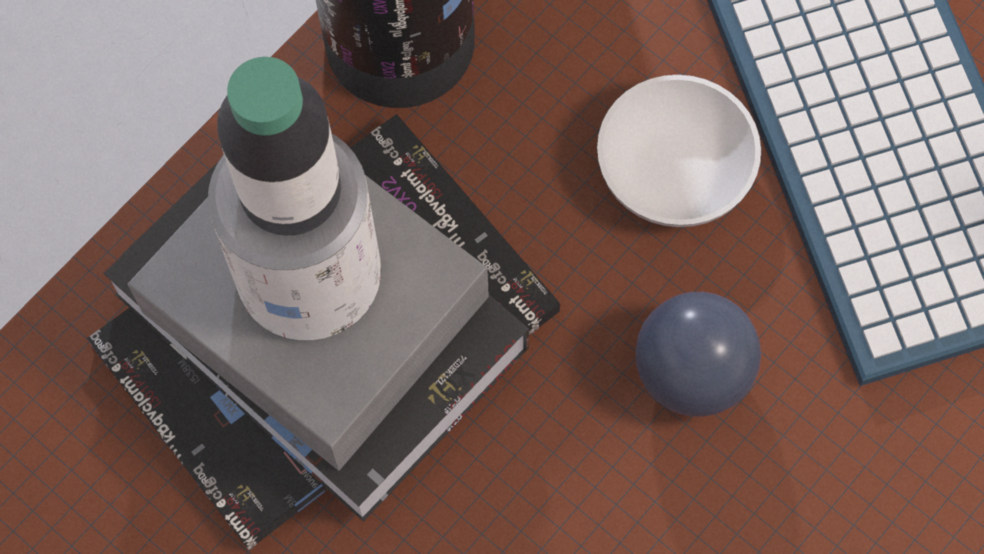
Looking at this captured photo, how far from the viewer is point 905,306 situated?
1.122 metres

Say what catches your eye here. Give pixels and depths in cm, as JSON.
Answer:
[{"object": "bowl", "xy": [679, 150], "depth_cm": 117.0}, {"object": "bottle", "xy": [278, 148], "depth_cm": 86.2}]

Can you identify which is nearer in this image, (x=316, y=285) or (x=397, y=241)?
(x=316, y=285)

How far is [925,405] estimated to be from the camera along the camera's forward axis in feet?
3.676

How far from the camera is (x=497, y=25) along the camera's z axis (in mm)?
1204

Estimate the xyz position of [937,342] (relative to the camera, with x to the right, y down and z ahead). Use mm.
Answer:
(243, 35, 1118)

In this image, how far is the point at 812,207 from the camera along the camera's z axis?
1.146 m

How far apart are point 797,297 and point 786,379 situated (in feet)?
0.160

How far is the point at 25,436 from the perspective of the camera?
1.120m

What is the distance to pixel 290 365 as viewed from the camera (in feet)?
3.390

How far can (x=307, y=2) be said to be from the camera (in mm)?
1886

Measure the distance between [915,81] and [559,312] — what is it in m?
0.244

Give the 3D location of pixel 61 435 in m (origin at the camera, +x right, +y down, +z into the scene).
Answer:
(-0.235, 0.087, 1.120)

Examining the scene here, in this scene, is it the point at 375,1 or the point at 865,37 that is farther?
the point at 865,37

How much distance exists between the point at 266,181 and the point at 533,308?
281 millimetres

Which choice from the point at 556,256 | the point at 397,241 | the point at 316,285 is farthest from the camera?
the point at 556,256

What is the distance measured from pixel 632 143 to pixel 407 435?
0.226 m

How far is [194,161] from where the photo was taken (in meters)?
1.176
